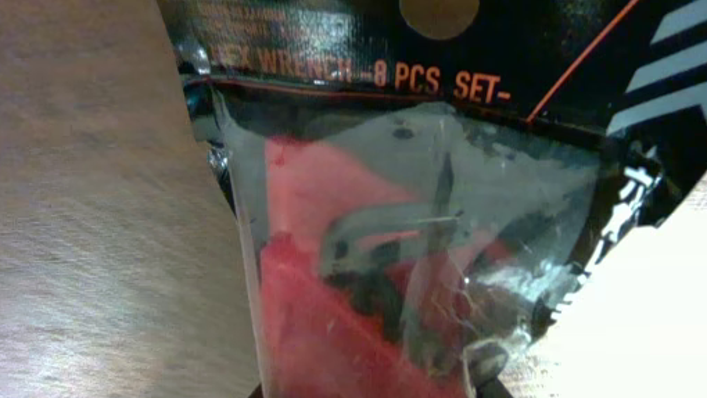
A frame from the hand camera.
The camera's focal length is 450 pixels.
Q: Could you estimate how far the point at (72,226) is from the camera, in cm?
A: about 9.9 centimeters
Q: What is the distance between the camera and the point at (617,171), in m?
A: about 0.078 meters
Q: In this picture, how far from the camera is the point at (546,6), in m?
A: about 0.070 meters
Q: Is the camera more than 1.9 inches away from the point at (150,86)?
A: yep
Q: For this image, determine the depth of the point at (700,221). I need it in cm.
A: about 8.4 centimeters
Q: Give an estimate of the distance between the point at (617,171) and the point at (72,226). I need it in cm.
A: about 11.0 centimeters
